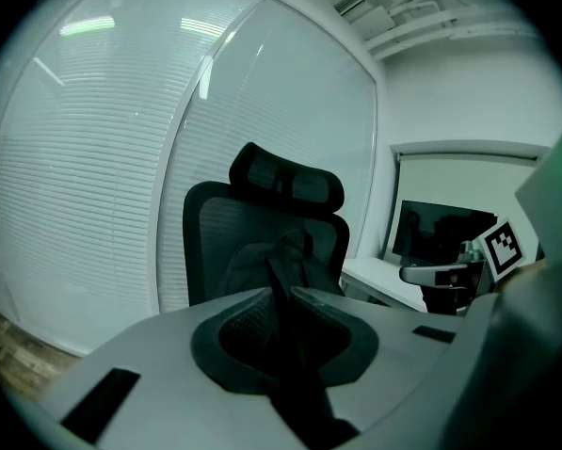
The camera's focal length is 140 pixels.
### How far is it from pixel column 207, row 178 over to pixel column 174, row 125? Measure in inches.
about 9in

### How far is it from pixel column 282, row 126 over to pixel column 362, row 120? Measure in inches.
about 30in

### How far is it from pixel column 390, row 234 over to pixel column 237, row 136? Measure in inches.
about 58in

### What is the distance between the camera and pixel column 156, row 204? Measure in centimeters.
about 38cm

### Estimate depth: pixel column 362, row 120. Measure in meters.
about 0.84m

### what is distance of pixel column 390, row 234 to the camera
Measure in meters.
about 1.18m

